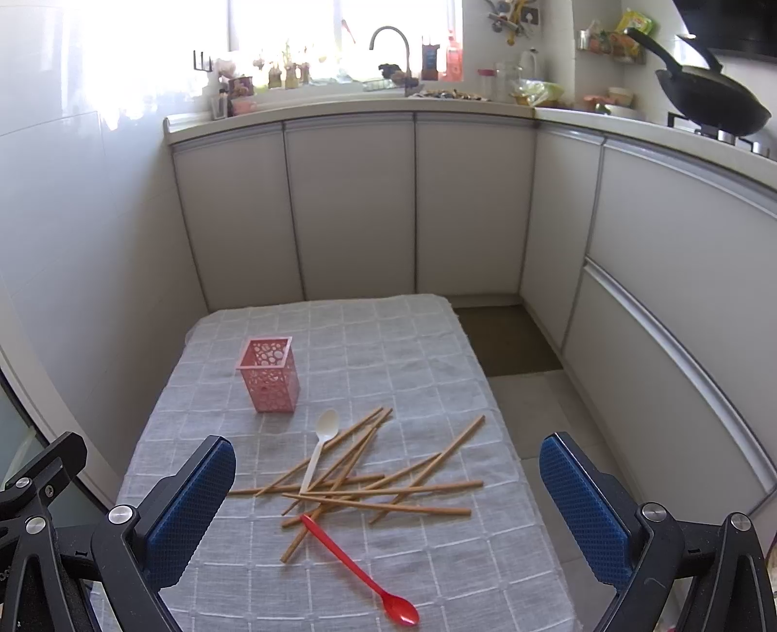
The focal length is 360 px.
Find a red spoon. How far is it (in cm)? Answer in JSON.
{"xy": [361, 571], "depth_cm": 32.9}
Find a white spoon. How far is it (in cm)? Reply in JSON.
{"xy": [327, 425], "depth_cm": 51.0}
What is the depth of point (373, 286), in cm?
123.2
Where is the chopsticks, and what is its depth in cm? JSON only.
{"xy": [368, 479], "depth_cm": 44.2}
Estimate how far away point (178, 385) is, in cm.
58.8
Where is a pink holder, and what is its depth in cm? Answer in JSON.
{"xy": [268, 374], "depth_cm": 50.3}
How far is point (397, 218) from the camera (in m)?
1.102
